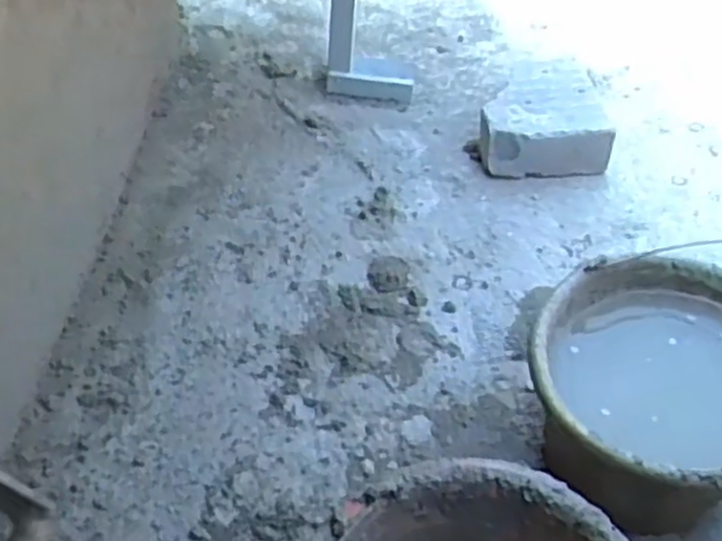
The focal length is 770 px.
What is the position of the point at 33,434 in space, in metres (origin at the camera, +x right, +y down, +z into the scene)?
(-0.327, 0.164, 0.765)

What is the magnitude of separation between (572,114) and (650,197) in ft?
0.503

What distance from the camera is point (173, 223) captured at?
39.14 inches

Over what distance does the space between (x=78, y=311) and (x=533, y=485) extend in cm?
56.2

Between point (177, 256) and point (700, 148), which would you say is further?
point (700, 148)

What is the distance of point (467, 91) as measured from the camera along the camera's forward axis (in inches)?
48.07

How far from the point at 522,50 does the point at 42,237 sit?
2.803 feet

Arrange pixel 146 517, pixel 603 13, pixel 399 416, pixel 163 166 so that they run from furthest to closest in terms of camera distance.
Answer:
pixel 603 13, pixel 163 166, pixel 399 416, pixel 146 517

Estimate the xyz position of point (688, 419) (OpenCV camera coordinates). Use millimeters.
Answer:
(314, 143, 736)

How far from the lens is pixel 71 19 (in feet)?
2.819

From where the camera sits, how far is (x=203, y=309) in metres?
0.895

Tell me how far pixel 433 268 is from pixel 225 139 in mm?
382

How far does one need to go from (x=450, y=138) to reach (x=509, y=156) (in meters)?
0.123

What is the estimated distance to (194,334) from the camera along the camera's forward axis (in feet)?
2.852

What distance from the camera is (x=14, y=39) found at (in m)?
0.735

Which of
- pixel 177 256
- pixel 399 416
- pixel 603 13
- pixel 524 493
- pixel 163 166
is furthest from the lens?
pixel 603 13

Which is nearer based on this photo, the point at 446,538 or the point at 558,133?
the point at 446,538

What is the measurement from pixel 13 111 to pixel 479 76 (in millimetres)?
754

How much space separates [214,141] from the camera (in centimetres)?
111.3

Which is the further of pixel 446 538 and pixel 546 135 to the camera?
pixel 546 135

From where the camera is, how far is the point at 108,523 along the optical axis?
70.8cm

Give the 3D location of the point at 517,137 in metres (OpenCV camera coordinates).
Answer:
(0.209, -0.177, 1.023)

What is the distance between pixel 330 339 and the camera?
0.872 m
